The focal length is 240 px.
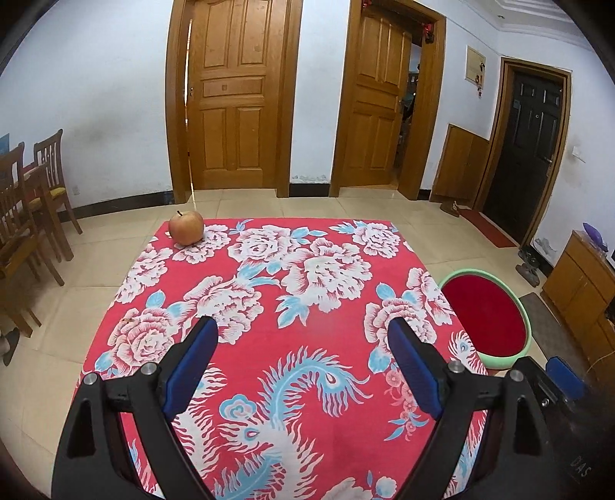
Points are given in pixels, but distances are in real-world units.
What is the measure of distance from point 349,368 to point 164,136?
1.926 m

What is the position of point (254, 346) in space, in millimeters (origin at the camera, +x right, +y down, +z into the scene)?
(-60, 110, 265)

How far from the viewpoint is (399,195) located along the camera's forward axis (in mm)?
2294

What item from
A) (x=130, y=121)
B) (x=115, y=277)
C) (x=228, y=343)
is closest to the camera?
(x=228, y=343)

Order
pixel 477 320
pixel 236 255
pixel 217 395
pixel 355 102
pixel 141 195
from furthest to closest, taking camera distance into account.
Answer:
pixel 355 102
pixel 141 195
pixel 477 320
pixel 236 255
pixel 217 395

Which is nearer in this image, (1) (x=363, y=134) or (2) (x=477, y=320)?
(2) (x=477, y=320)

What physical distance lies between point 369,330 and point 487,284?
1.165ft

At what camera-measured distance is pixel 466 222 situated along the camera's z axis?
1.979 meters

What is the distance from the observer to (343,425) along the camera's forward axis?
0.193 meters

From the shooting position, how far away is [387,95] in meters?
1.843

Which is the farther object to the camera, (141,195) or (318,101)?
(141,195)

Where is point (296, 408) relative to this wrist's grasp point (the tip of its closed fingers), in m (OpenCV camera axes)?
(-0.008, 0.123, 0.076)

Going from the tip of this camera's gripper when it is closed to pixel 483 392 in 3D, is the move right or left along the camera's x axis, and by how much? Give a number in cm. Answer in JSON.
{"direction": "right", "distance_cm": 6.3}

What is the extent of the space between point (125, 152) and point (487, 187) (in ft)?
12.249

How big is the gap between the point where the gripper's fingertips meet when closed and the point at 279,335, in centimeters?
16.9

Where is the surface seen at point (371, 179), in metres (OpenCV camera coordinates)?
(0.721, -0.810, 2.378)

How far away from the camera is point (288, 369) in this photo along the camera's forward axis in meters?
0.245

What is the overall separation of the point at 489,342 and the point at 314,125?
1764 millimetres

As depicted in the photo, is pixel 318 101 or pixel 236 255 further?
pixel 318 101

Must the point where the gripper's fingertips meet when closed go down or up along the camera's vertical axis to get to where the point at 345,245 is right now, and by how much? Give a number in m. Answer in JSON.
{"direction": "up", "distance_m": 0.053}

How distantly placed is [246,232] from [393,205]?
74.56 inches

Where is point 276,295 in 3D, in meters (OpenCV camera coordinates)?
(-0.041, 0.060, 0.337)

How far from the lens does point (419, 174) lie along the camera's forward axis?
208.9 cm

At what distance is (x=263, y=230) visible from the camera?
480 millimetres

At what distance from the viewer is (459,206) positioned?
2.320 meters

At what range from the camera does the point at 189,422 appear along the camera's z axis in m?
0.174

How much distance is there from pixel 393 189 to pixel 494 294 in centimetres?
222.6
